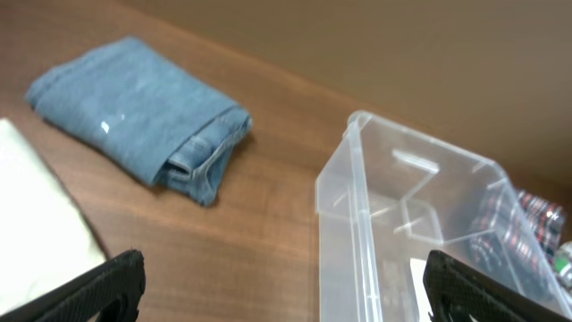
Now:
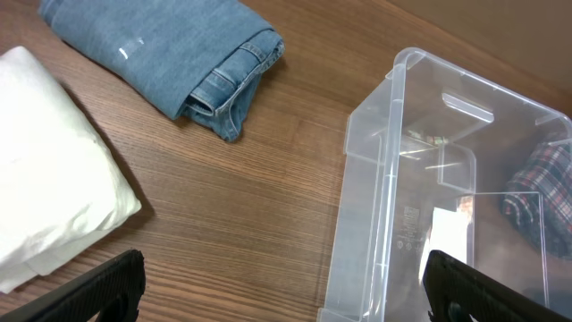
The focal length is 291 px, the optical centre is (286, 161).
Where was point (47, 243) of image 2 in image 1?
out of view
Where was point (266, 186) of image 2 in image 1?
[244, 248]
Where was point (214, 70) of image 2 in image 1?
[192, 137]
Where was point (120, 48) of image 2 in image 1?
[102, 122]
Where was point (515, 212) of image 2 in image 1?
[483, 257]
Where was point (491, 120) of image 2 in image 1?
[436, 169]
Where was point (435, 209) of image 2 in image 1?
[411, 260]
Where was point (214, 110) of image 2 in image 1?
[191, 171]
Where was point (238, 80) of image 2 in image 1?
[213, 146]
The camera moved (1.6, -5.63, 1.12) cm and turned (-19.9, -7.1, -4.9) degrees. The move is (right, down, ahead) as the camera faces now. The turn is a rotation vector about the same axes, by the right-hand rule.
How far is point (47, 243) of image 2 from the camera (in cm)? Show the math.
In image 1: out of view, so can't triangulate
Estimated depth ~ 23.5 cm
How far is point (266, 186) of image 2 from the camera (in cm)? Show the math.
In image 1: (244, 248)
Lens distortion: small
Without the rotation = (244, 248) rotated by (19.9, 7.1, 4.9) degrees = (279, 142)
Parallax in y = 142 - 186 = -44 px
Pixels from centre = 142 - 161 = -19 px
Depth = (focal length * move down - pixels from centre * move ahead) / parallax = (291 * (-5.63) - (-19) * 1.12) / (-44) = (-1638.33 - (-21.28)) / (-44) = -1617.05 / (-44) = 36.8 cm
